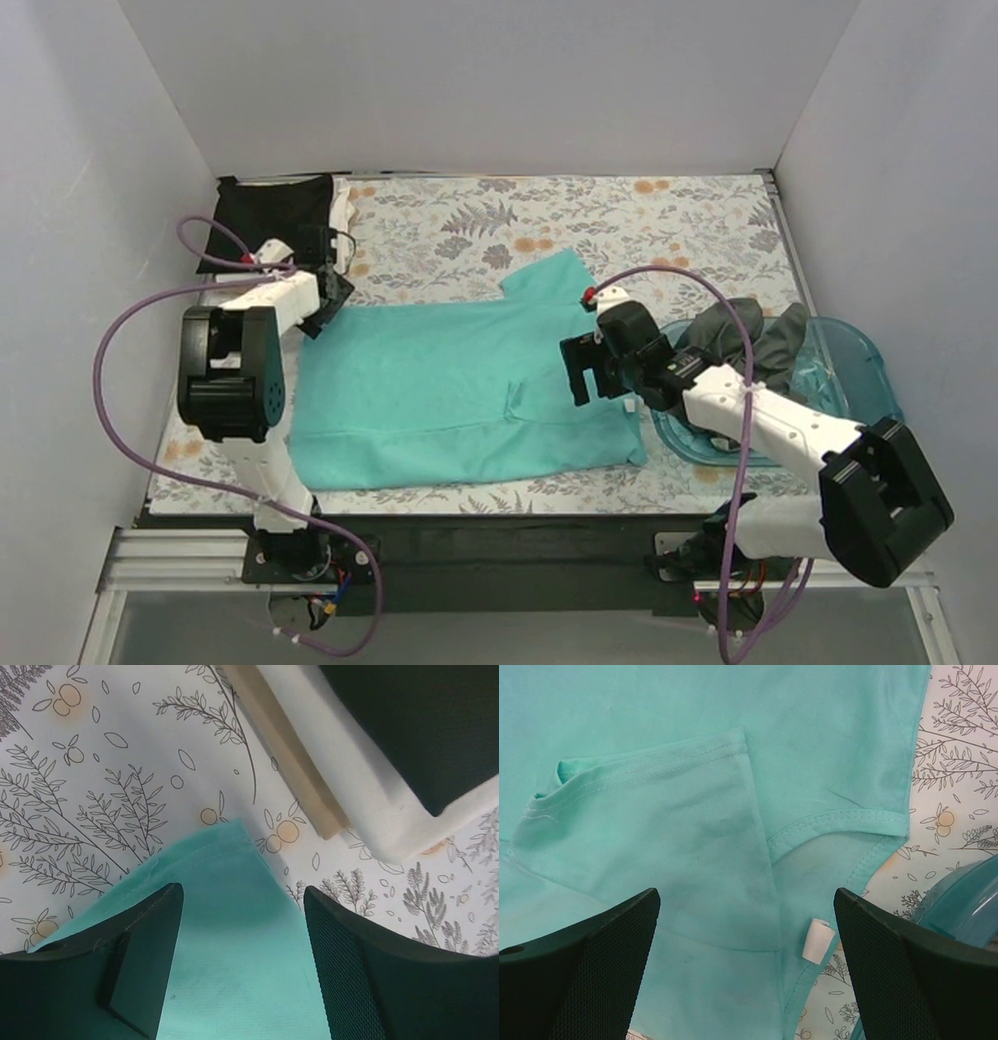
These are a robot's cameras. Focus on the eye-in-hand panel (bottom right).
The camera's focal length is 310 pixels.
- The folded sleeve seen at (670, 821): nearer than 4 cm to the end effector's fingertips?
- no
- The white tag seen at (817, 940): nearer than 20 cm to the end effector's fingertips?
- yes
